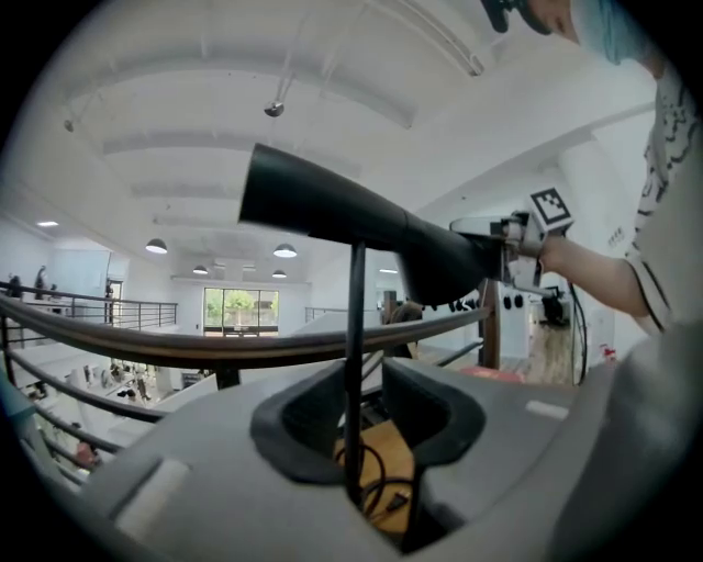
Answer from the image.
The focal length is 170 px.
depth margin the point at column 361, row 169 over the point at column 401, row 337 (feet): 9.3
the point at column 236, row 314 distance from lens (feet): 18.5
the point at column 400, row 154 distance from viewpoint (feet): 8.1
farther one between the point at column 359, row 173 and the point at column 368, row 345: point at column 359, row 173
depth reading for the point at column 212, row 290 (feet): 17.3
